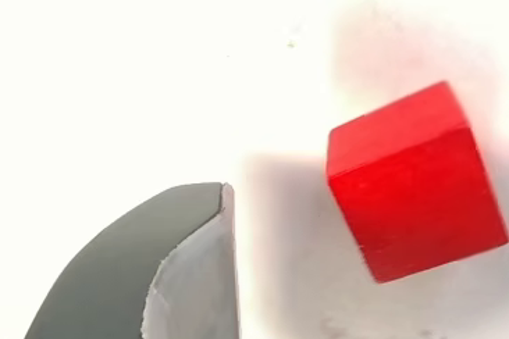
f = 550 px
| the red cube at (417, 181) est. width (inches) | 1.6 |
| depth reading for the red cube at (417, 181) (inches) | 5.9 |
